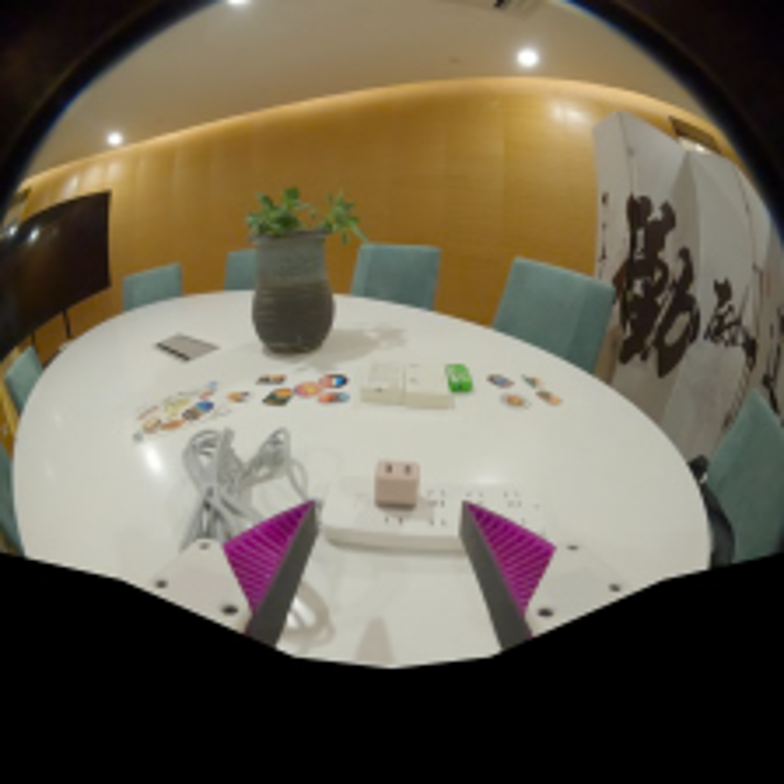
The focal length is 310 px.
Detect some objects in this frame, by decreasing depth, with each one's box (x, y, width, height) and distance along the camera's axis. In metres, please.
teal chair: [224, 248, 32, 42], 1.631 m
teal chair: [122, 262, 60, 50], 1.458 m
teal chair: [350, 245, 91, 63], 1.457 m
teal chair: [494, 259, 118, 115], 1.001 m
grey notebook: [154, 336, 63, 24], 0.710 m
grey ceramic vase: [252, 231, 80, 123], 0.609 m
white box: [402, 364, 53, 46], 0.518 m
green plant: [245, 186, 123, 59], 0.512 m
white power strip: [322, 476, 224, 74], 0.279 m
grey cable: [182, 427, 126, 123], 0.262 m

